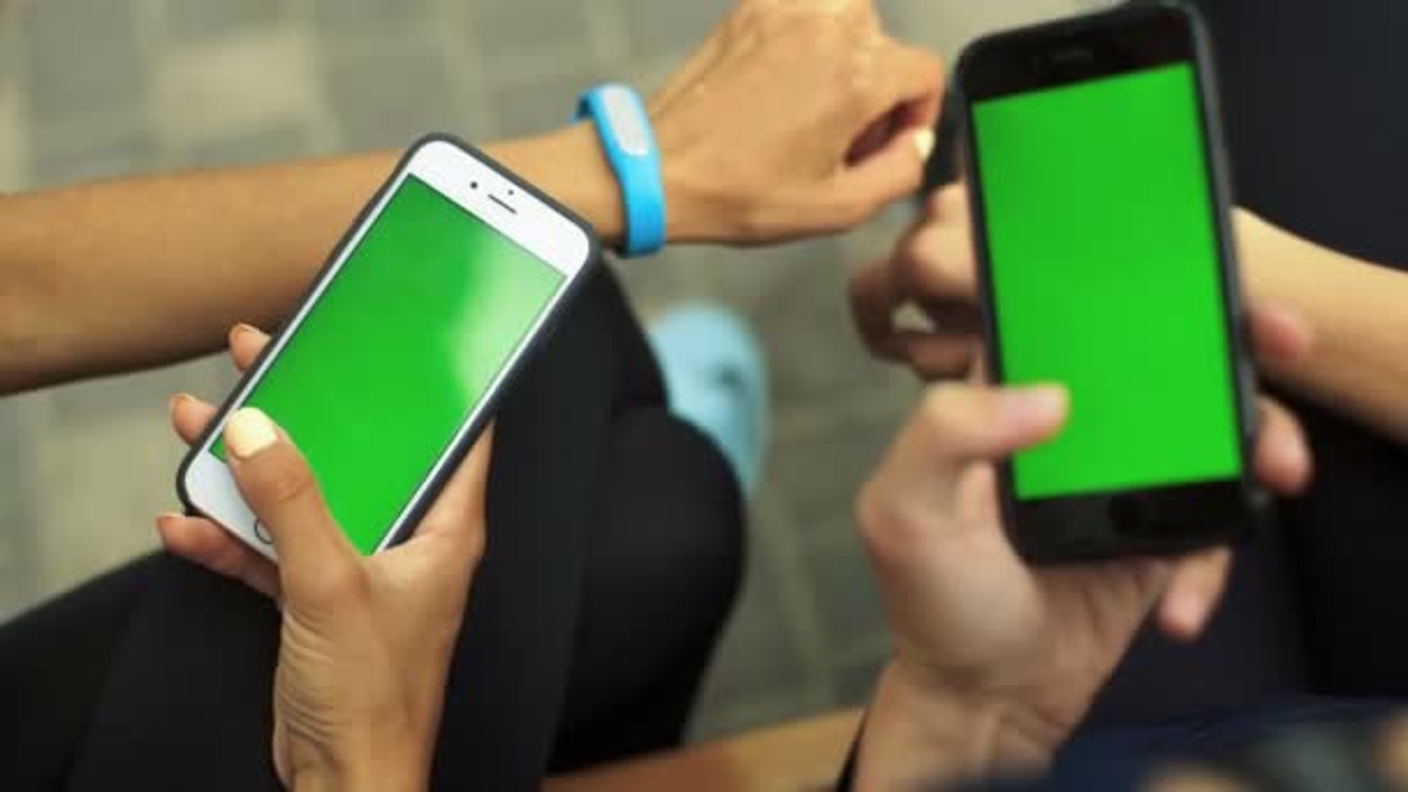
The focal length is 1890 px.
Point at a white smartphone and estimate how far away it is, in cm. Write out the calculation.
Pixel: (404, 341)
Endpoints: (246, 540), (529, 188)
Size in the image = sqrt((529 - 246)**2 + (540 - 188)**2) = 452 px
Actual size ~ 12.9 cm
Depth = focal length * actual size / size in the image = 1890 * 12.9 / 452 = 53.9 cm
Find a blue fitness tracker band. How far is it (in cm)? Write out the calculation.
Pixel: (631, 163)
Endpoints: (610, 84), (654, 251)
Size in the image = sqrt((654 - 610)**2 + (251 - 84)**2) = 173 px
Actual size ~ 5.3 cm
Depth = focal length * actual size / size in the image = 1890 * 5.3 / 173 = 57.9 cm
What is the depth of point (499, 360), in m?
0.535
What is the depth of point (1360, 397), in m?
0.520
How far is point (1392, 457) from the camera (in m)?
0.535
